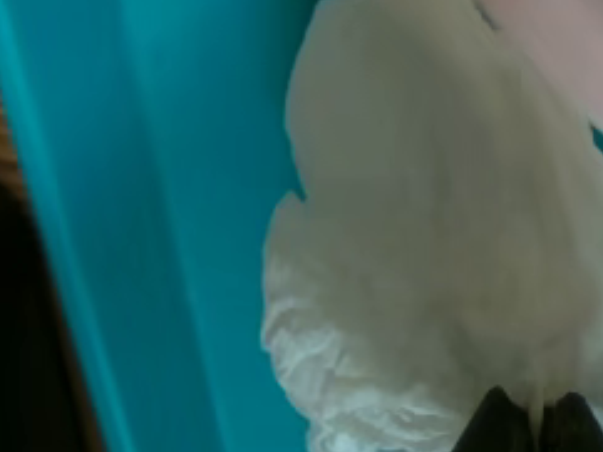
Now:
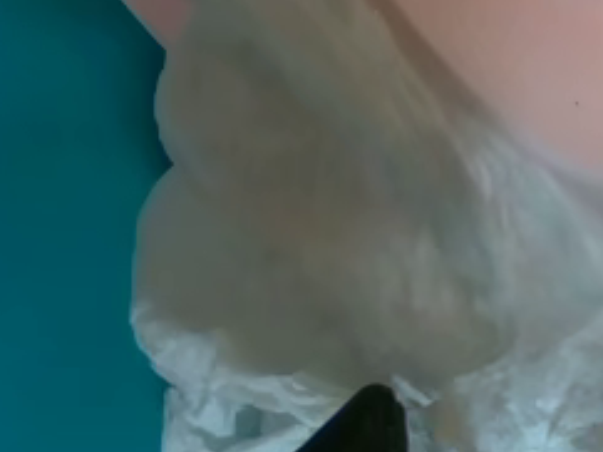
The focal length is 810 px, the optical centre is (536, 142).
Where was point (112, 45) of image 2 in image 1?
out of view
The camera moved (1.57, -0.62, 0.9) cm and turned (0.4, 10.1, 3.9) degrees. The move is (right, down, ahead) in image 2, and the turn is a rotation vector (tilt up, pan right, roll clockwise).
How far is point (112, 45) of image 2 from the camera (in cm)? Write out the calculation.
Match in image 1: out of view, so can't triangulate
Depth ≈ 12.1 cm
